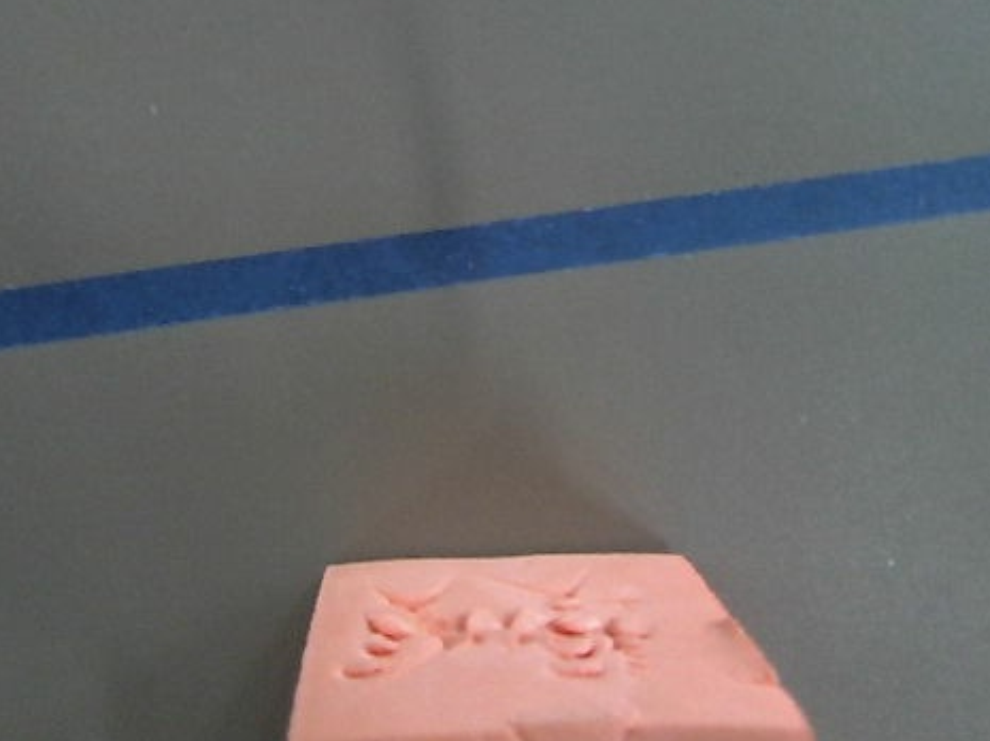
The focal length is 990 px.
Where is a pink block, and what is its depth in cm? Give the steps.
Position in the image: (603, 667)
Edges: (303, 668), (771, 668)
Size in the image = 771 - 303 = 468 px
True size ~ 6.1 cm
Distance from the camera = focal length * true size / size in the image = 990 * 6.1 / 468 = 12.9 cm
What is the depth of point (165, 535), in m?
0.167
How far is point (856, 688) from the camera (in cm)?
17.6
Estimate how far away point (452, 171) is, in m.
0.166
